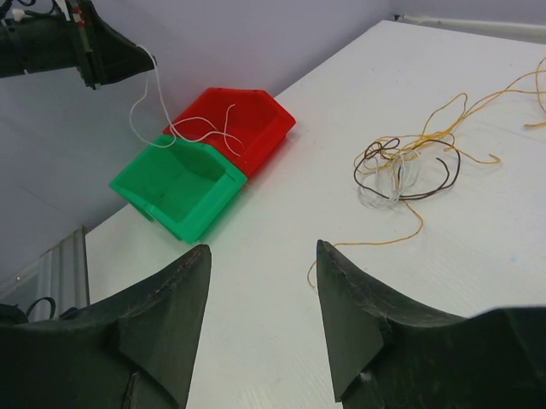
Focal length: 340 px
Looking from the camera, how much further away is point (x=367, y=180) than point (x=206, y=256)? -> About 27.6 centimeters
Is point (x=428, y=258) less than 52 centimeters away from where the picture was taken? -> Yes
How far back from the lens is point (x=155, y=342)? -> About 8.0 centimeters
Verify: point (x=249, y=328) has smaller depth from the camera than point (x=40, y=169). -> Yes
Work out how far point (x=518, y=199) is from the camera's viewpoint. -> About 31.7 centimeters
Next, the distance between point (x=155, y=342) and point (x=428, y=258). -> About 29.5 centimeters
